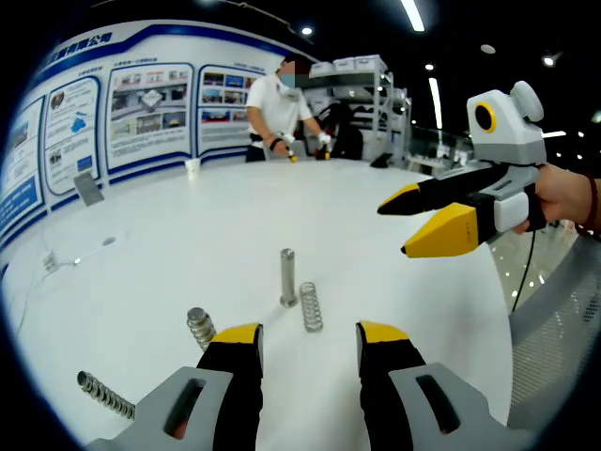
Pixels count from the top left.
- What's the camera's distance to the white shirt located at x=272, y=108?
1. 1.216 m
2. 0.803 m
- 1
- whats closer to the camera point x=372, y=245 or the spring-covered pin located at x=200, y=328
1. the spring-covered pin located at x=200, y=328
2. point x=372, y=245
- 1
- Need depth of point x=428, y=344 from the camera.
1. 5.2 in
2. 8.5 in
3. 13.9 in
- 1
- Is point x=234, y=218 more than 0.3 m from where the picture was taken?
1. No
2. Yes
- 2
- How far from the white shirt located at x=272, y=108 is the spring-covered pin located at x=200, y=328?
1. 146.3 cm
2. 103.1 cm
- 1
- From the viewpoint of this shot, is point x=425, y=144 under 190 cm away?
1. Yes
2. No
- 2
